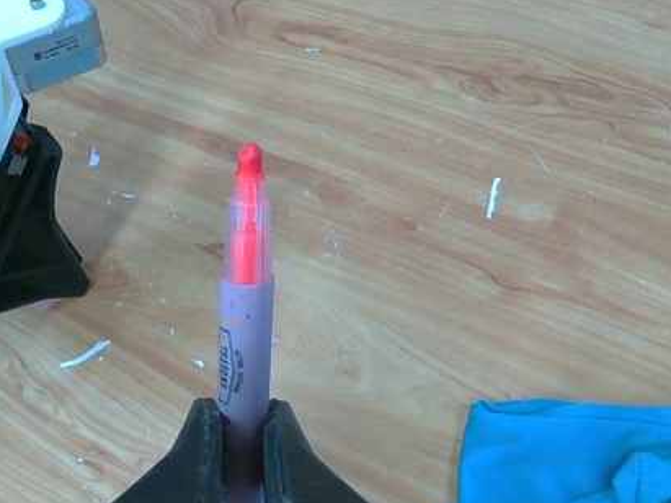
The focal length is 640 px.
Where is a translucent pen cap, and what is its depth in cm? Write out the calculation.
Pixel: (247, 237)
Endpoints: (248, 144), (248, 283)
Size in pixels = 283 - 144 = 139 px
Real size ≈ 2.6 cm
Depth = focal length × real size / size in pixels = 640 × 2.6 / 139 = 12.0 cm
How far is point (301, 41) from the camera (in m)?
0.41
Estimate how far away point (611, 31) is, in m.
0.36
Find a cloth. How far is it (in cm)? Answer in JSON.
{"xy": [547, 466], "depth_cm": 27.2}
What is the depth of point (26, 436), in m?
0.37
